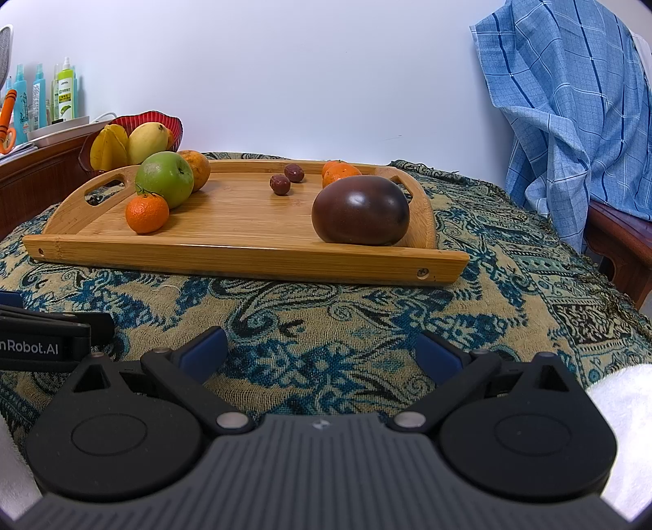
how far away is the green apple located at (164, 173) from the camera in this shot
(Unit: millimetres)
240 millimetres.
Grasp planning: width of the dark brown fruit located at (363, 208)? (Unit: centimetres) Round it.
4 centimetres.
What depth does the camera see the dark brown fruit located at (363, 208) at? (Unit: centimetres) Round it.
18 centimetres.
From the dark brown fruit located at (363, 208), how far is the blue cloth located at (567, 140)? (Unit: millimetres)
498 millimetres.
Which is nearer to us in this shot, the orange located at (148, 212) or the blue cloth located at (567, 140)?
The orange.
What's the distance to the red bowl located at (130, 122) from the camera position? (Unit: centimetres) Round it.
53 centimetres.
